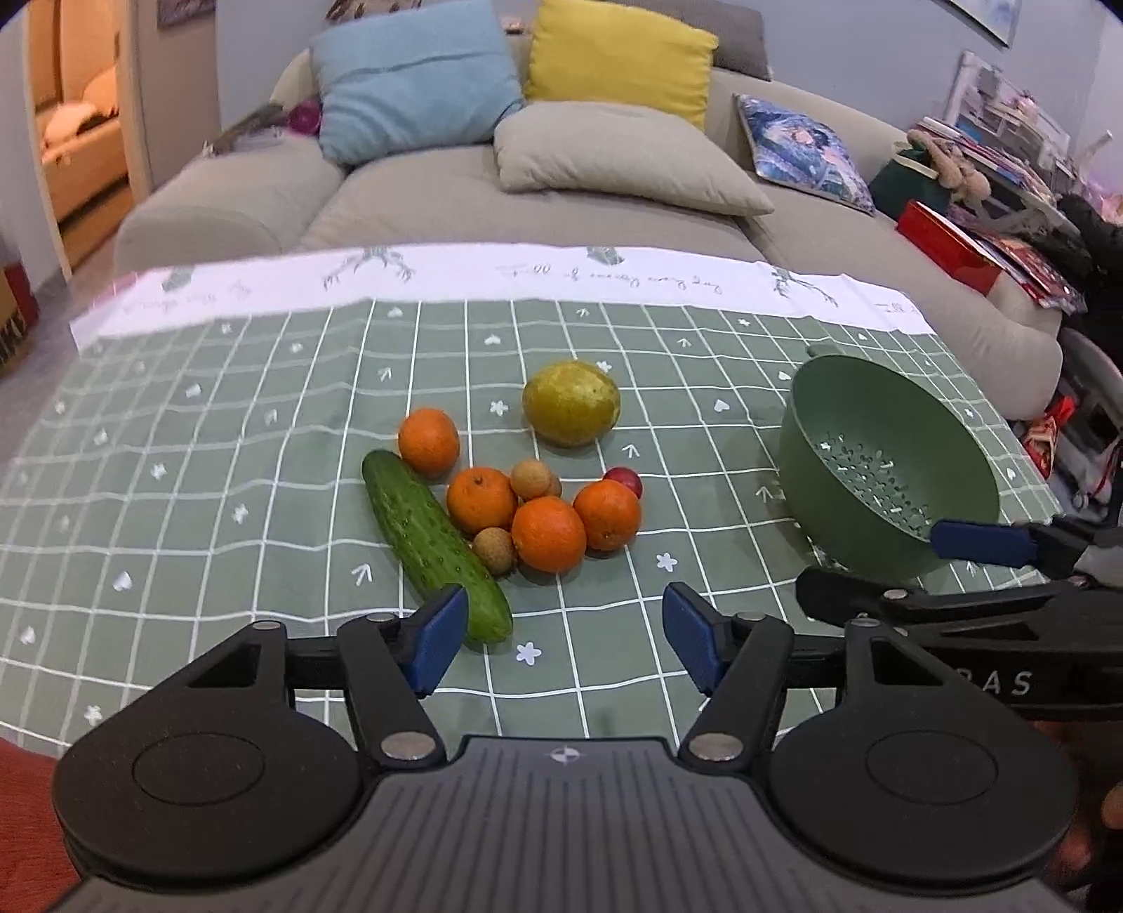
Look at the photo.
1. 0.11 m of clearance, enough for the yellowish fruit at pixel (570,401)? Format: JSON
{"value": true}
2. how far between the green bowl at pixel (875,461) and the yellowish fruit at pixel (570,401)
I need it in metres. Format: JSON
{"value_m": 0.286}
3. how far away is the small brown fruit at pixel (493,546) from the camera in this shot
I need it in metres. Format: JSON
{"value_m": 0.298}
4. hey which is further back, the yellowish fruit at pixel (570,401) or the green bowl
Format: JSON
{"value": "green bowl"}
